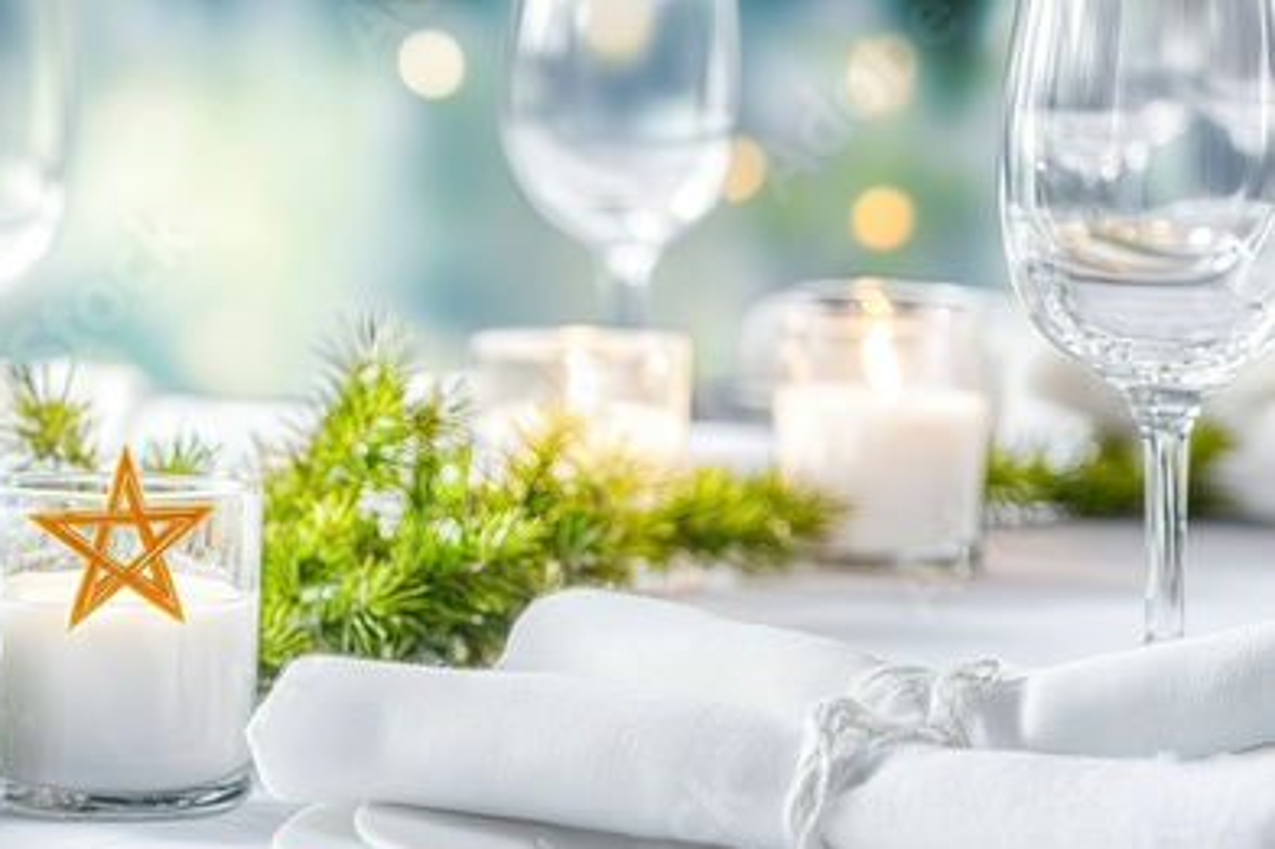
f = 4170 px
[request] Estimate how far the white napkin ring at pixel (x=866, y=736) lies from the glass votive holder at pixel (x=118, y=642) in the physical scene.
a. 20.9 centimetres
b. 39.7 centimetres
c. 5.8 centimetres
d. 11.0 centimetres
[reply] a. 20.9 centimetres
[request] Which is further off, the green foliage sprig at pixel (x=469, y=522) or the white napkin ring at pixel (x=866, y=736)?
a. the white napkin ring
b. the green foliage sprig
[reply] b. the green foliage sprig
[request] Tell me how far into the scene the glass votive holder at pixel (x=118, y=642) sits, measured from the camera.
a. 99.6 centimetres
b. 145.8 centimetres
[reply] a. 99.6 centimetres
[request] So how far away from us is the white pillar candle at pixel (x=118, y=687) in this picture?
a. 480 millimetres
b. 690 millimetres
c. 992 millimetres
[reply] c. 992 millimetres
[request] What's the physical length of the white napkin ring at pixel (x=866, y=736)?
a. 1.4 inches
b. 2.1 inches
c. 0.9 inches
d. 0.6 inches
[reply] b. 2.1 inches
